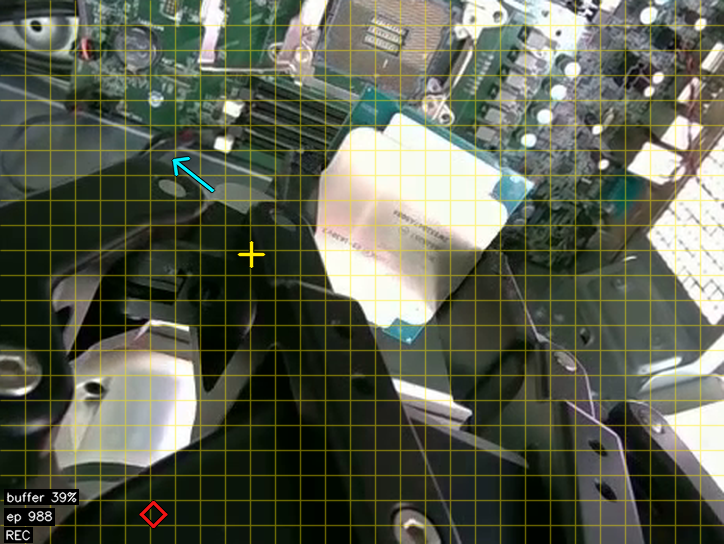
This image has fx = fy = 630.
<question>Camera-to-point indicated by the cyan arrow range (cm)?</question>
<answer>31.1 centimetres.</answer>
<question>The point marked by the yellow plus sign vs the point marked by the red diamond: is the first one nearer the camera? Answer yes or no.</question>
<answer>No.</answer>
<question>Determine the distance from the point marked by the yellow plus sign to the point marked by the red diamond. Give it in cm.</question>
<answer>5.4 centimetres.</answer>
